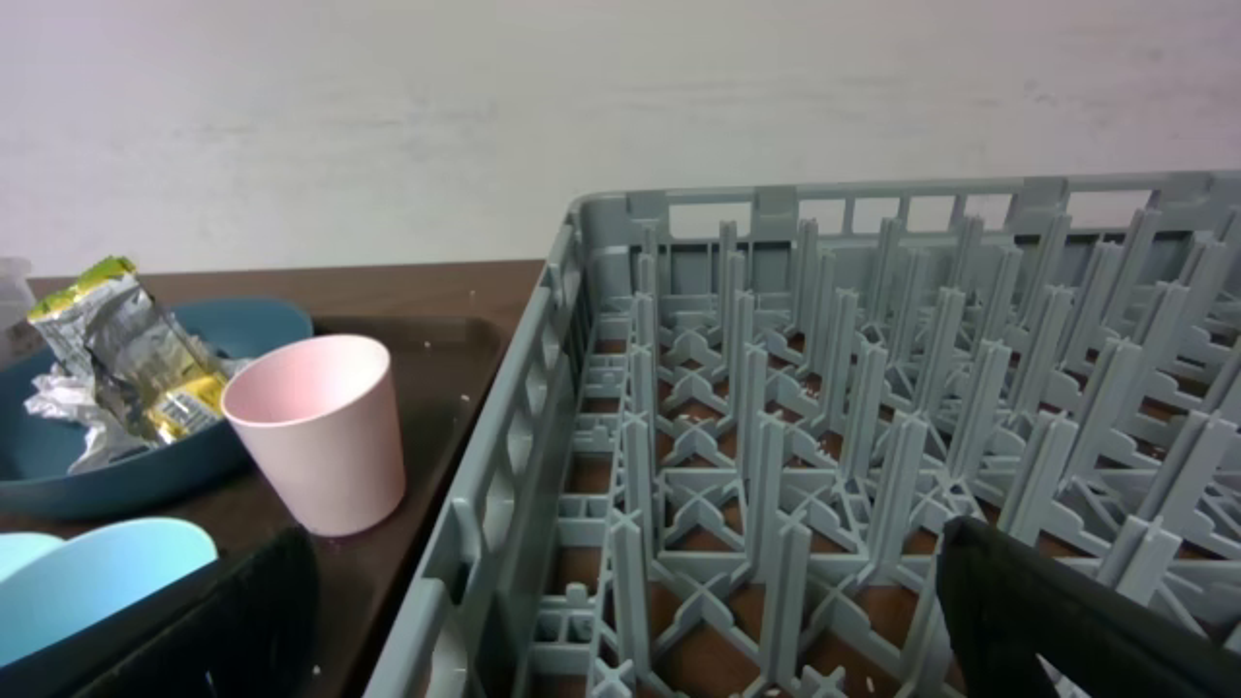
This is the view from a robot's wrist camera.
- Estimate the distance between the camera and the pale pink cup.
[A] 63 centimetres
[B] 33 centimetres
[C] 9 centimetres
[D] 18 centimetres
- [B]
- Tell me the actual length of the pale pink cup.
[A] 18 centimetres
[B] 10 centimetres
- [B]
